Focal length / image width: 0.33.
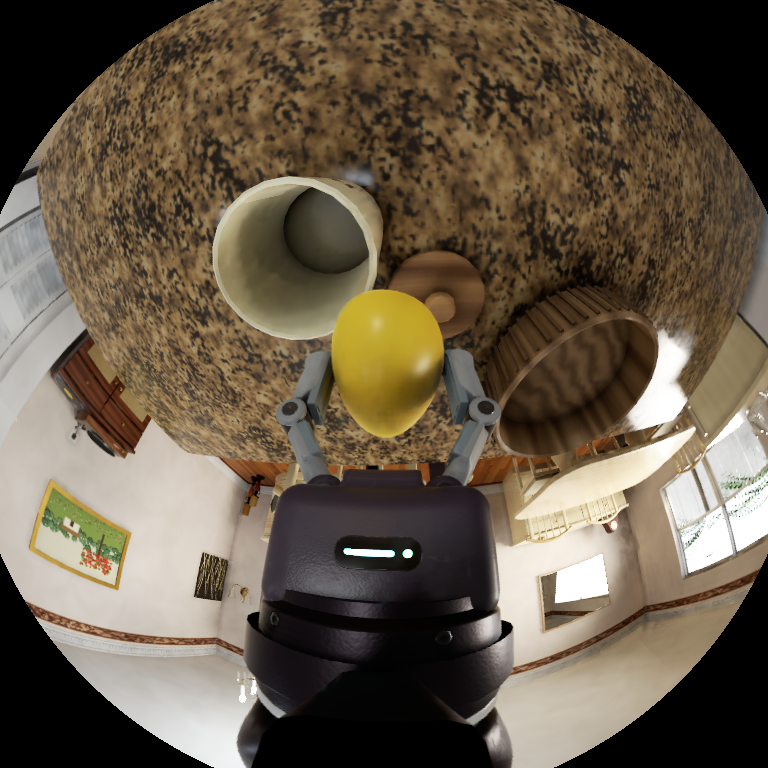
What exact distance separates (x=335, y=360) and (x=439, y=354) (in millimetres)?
44

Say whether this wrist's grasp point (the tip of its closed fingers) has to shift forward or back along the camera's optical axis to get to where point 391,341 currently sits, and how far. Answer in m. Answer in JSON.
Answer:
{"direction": "back", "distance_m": 0.032}

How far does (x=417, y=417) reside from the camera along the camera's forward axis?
0.115m

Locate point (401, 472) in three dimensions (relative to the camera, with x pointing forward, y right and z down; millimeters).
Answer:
(65, 5, 24)

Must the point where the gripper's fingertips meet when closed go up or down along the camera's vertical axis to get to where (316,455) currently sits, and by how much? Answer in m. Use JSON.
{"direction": "down", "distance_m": 0.031}

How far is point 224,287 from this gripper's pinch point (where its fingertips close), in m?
0.119

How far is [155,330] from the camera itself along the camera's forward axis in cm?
28.6

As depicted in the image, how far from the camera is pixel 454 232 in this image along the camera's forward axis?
0.210 m

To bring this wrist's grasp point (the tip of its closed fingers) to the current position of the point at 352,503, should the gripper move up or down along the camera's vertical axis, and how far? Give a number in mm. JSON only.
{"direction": "down", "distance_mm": 35}

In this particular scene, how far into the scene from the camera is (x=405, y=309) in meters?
0.093

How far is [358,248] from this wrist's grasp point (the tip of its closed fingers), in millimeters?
165

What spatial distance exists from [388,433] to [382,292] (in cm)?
6.2

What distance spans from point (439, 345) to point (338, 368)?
43mm

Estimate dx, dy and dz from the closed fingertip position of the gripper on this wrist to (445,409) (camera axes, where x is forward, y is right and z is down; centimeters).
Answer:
(27.4, 9.6, 4.7)

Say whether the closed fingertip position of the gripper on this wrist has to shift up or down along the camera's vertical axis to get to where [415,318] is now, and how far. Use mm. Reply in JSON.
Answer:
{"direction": "up", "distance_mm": 18}

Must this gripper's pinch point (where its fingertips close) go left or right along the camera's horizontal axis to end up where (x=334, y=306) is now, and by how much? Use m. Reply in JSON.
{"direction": "left", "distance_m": 0.039}

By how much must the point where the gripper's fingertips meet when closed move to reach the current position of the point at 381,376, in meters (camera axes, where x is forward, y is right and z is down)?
(-0.029, -0.003, 0.004)

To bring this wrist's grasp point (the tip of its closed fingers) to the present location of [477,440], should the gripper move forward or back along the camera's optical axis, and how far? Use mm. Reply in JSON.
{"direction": "back", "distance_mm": 39}

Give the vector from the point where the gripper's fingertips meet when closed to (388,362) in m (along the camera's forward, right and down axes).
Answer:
(-0.031, -0.001, -0.001)

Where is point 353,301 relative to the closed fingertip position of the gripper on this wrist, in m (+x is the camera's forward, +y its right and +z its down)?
(-0.020, -0.015, -0.027)
